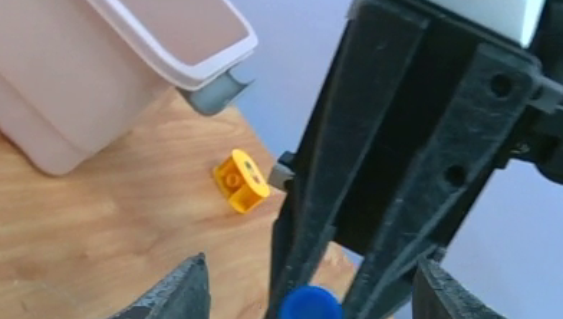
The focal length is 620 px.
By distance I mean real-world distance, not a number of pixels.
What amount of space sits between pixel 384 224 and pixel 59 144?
32.0cm

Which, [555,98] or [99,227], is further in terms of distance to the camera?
[99,227]

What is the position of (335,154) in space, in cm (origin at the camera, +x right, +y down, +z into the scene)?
(1.8, -0.1, 20.2)

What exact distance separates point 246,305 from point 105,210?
0.152 meters

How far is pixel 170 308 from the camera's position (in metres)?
0.108

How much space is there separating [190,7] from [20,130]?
7.94 inches

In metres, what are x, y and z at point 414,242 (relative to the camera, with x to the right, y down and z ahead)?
(0.042, 0.026, 0.195)

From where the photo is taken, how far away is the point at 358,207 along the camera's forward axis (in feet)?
0.727

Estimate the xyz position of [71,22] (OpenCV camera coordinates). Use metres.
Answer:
(-0.132, -0.086, 0.406)

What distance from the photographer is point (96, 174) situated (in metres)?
0.518

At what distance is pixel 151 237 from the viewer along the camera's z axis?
1.701ft

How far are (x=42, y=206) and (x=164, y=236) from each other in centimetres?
11.4

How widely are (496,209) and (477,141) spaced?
0.616 meters

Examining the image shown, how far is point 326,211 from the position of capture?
0.195 metres

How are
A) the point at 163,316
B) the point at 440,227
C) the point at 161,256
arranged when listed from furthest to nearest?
the point at 161,256, the point at 440,227, the point at 163,316

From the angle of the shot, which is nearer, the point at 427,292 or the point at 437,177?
the point at 427,292

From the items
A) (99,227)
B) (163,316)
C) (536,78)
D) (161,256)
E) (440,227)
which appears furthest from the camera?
(161,256)

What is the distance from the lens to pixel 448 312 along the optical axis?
106 mm

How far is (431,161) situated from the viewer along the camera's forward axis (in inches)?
7.80

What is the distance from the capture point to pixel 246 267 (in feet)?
1.955

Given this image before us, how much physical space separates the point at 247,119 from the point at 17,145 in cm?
45.5

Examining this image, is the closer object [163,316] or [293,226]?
[163,316]

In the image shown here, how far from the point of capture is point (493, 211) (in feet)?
2.538
